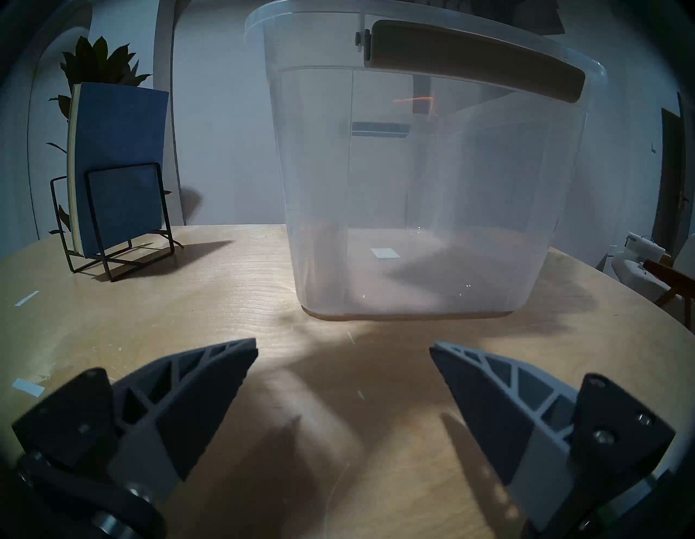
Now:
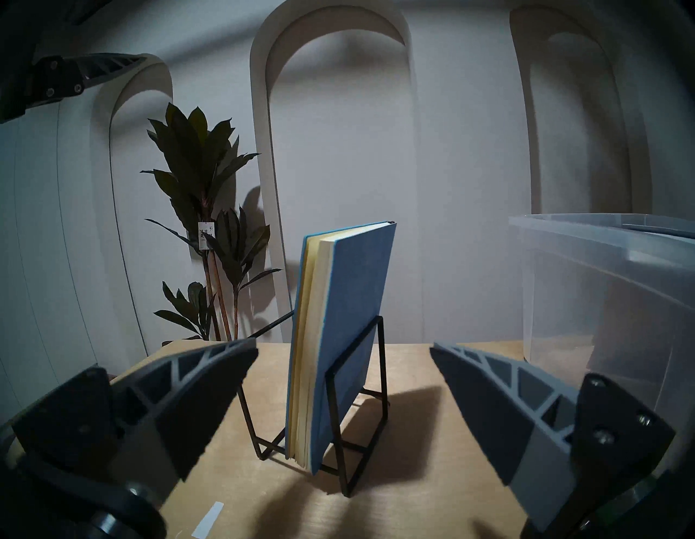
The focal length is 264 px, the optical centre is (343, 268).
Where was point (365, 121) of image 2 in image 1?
hidden
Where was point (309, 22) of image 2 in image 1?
out of view
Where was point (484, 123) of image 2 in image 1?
hidden
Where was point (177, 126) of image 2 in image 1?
[83, 55]
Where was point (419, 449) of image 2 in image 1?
[180, 265]
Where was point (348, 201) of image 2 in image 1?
[243, 128]
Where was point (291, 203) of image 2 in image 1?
[187, 127]
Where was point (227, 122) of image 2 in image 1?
[125, 47]
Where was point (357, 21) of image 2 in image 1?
out of view
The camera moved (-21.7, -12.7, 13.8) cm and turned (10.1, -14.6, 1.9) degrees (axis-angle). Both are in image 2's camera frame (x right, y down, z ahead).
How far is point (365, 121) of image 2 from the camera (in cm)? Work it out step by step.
Same point in image 1: hidden, so can't triangulate
Depth by eye ≈ 134.6 cm
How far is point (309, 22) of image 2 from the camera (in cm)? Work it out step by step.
Same point in image 1: out of view, so can't triangulate
Depth by eye ≈ 127.2 cm
